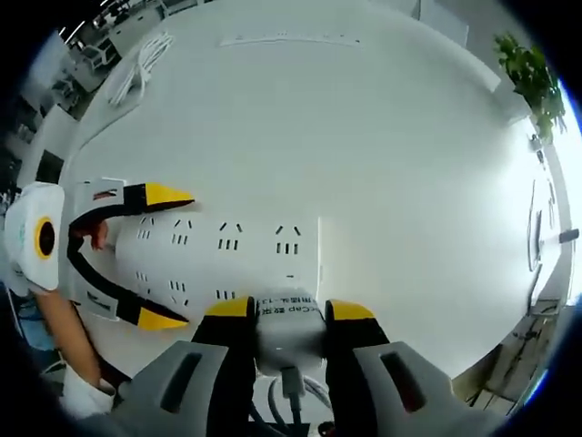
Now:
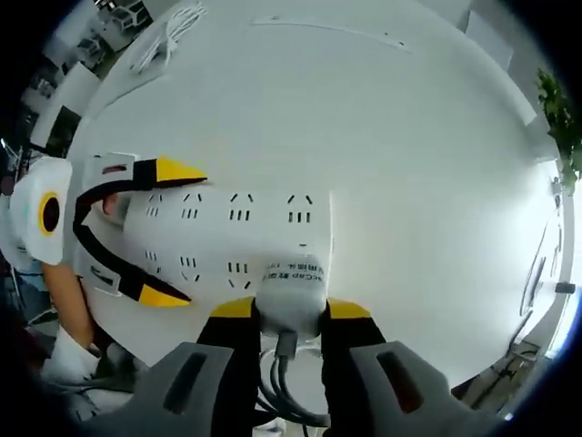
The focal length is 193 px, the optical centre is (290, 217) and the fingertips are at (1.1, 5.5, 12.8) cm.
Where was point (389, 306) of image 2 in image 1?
[389, 303]
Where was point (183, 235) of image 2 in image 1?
[173, 259]
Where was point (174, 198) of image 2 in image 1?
[164, 223]
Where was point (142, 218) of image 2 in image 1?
[134, 242]
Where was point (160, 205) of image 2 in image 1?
[152, 228]
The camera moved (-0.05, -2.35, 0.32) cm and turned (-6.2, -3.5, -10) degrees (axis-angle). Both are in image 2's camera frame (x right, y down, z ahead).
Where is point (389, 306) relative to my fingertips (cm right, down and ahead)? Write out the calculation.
In image 1: (389, 303)
Lens distortion: too large to triangulate
Estimated depth ≈ 16.1 cm
Right of the camera ≈ 10.0 cm
Down from the camera ≈ 9.0 cm
Offset = (right, down, depth) − fingertips = (10.0, 9.0, 16.1) − (1.1, 5.5, 12.8) = (8.9, 3.5, 3.3) cm
Between the fingers? no
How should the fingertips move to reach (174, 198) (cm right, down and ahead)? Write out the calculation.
In image 1: (164, 223)
Lens distortion: too large to triangulate
Estimated depth ≈ 15.0 cm
Right of the camera ≈ -10.5 cm
Down from the camera ≈ -1.7 cm
Offset = (right, down, depth) − fingertips = (-10.5, -1.7, 15.0) − (1.1, 5.5, 12.8) = (-11.6, -7.2, 2.2) cm
Between the fingers? no
